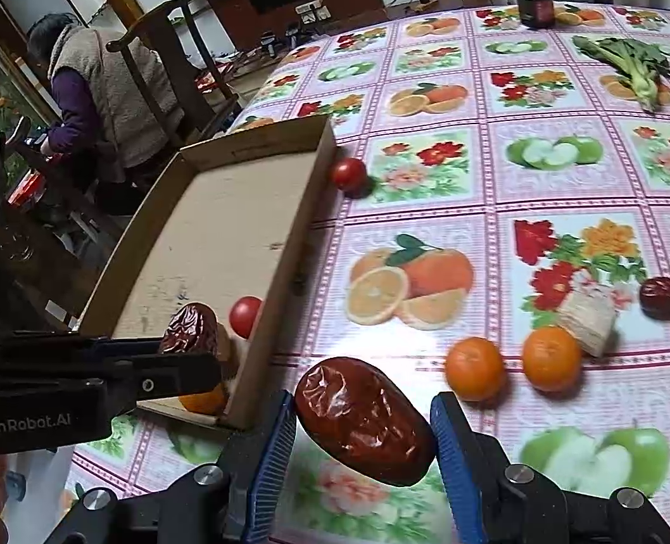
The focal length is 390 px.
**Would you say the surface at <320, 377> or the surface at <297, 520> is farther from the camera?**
The surface at <297, 520>.

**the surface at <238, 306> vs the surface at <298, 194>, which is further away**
That's the surface at <298, 194>.

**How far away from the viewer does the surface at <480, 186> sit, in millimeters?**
I'd say 291 millimeters.

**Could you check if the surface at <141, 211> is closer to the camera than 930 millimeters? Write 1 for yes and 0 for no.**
1

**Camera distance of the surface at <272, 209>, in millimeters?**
366 millimeters from the camera.

